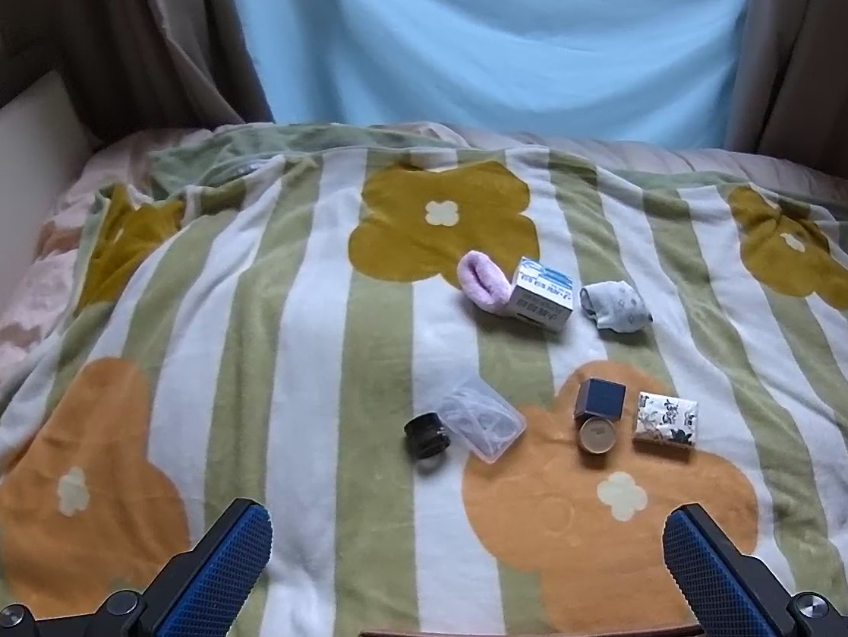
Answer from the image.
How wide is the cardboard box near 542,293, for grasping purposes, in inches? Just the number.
2.7
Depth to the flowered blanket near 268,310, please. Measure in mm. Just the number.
464
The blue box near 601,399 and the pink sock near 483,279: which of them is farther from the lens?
pink sock
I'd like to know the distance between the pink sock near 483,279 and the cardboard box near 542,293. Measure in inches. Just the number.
2.6
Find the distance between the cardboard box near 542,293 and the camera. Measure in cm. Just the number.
47.3
